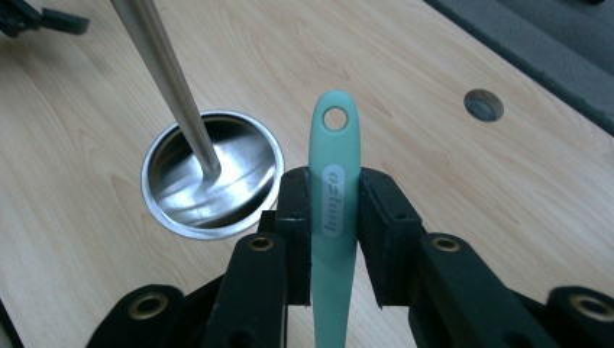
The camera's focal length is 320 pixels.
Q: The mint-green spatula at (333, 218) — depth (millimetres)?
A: 104 mm.
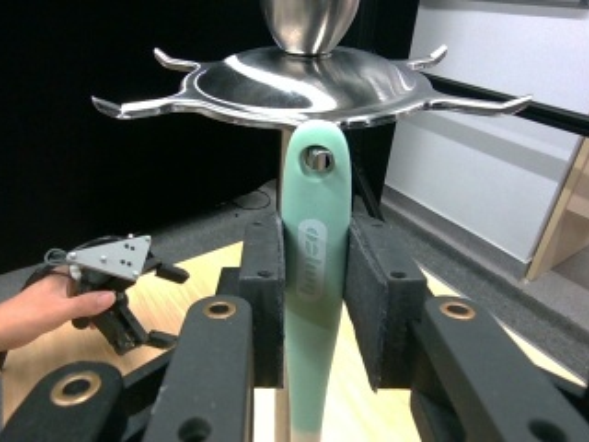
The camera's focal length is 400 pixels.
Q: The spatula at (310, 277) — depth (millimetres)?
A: 108 mm.
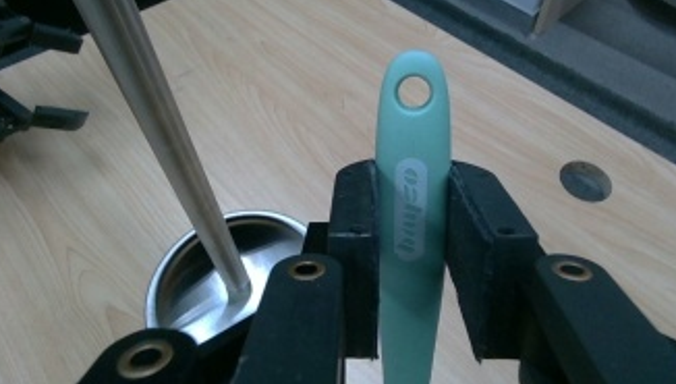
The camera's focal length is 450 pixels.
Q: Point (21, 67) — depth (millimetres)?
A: 538 mm.
